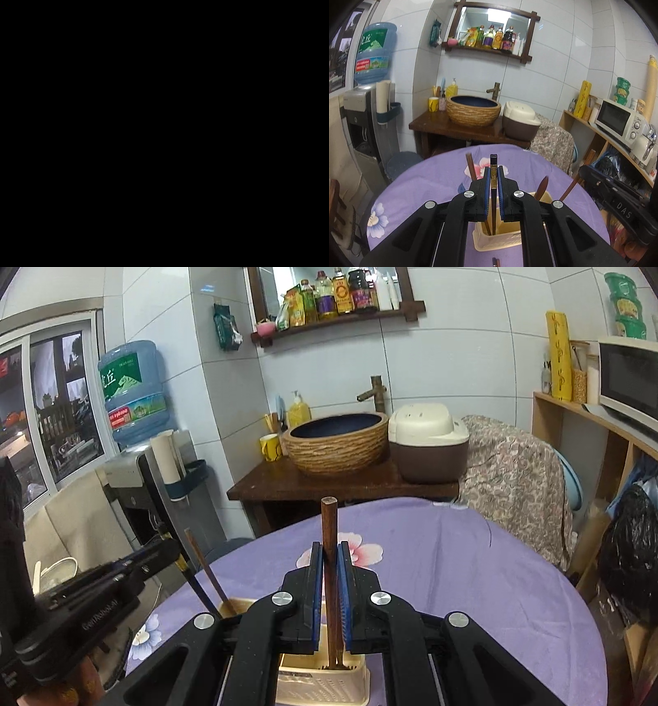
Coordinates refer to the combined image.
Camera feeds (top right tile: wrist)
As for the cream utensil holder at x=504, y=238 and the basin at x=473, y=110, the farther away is the basin.
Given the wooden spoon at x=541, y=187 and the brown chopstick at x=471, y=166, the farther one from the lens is the wooden spoon.
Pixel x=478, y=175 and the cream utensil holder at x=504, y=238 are 11 inches apart.
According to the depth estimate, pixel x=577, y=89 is 42 inches from the camera.
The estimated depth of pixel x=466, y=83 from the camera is 40 inches.
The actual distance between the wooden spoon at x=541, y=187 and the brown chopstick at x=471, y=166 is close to 5 inches.
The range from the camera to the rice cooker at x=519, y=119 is 27 inches.
